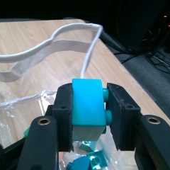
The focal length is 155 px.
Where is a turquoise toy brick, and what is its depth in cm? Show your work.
Location: (88, 103)
Edge pixels: (91, 78), (91, 140)
Size in pixels = 140 - 78 = 62 px
Actual size ~ 4.0 cm
Distance = focal length * actual size / size in pixels = 155 * 4.0 / 62 = 10.0 cm
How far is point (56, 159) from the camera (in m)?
0.048
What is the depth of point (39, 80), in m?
0.400
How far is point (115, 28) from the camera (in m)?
1.672
